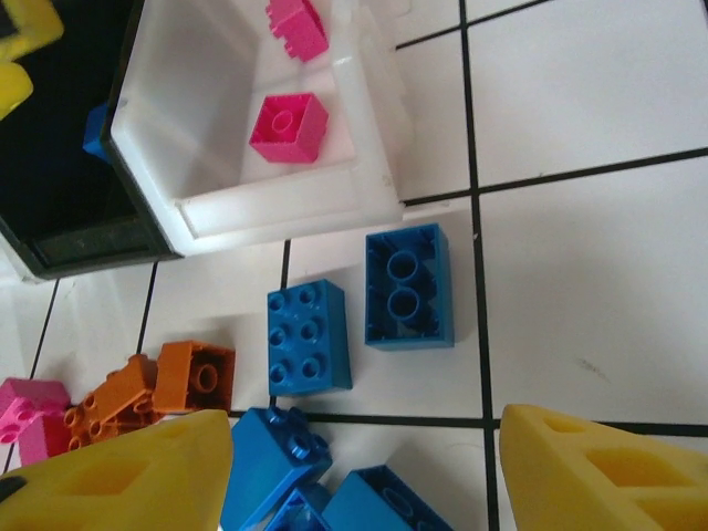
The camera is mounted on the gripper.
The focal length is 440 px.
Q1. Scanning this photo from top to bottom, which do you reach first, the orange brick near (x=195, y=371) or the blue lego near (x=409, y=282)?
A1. The blue lego.

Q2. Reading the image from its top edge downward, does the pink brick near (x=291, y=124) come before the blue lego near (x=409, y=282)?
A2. Yes.

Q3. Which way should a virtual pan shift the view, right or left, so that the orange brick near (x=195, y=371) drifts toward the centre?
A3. Left.

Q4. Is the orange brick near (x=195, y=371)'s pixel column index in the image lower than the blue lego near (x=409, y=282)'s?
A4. Yes.

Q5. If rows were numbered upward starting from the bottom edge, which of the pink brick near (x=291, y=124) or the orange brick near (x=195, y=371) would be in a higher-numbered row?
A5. The pink brick.

